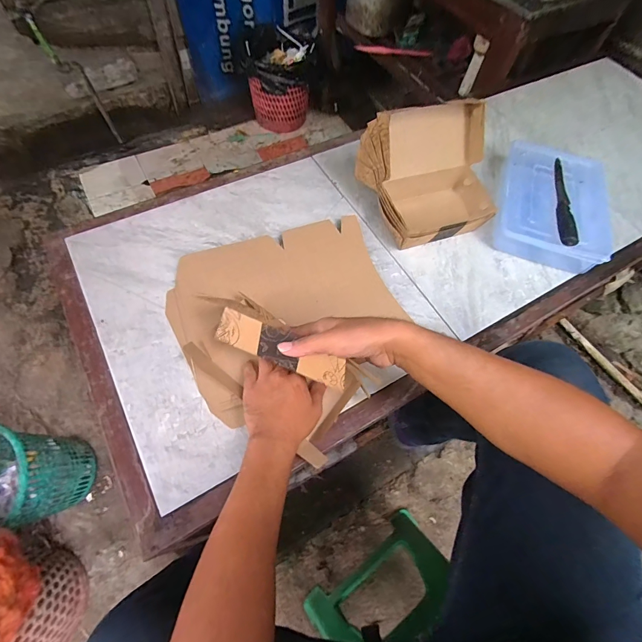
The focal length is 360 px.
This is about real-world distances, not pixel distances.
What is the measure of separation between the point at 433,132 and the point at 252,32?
138.3 cm

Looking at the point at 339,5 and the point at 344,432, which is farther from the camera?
the point at 339,5

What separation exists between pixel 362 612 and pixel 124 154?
191.4 centimetres

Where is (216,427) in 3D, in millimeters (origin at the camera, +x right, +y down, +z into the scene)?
(-146, 150, 501)

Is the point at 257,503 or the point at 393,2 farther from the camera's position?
the point at 393,2

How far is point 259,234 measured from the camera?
657mm

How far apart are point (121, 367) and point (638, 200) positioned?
41.91 inches

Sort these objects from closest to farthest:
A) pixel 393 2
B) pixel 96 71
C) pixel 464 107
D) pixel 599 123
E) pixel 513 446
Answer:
1. pixel 513 446
2. pixel 464 107
3. pixel 599 123
4. pixel 393 2
5. pixel 96 71

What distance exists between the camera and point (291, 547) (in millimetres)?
963

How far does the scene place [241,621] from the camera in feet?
0.974

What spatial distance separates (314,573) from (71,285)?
91.4 centimetres

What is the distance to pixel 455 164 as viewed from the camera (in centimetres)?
67.4

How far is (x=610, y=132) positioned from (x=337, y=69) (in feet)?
4.808

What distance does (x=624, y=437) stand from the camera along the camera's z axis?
1.045 feet

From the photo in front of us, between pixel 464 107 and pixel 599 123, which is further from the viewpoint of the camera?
pixel 599 123

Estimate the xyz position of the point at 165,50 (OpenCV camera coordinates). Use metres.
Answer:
(-0.658, -1.143, 1.507)

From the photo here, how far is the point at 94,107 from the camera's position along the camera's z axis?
153.4cm

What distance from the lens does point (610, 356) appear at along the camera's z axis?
1.325 meters

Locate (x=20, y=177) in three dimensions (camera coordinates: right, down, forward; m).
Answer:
(-1.242, -0.593, 1.472)

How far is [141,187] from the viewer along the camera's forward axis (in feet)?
4.899

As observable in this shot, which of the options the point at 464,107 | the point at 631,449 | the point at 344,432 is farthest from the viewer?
the point at 464,107

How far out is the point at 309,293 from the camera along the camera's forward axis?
60.8 centimetres

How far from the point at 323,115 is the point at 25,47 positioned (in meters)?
1.454
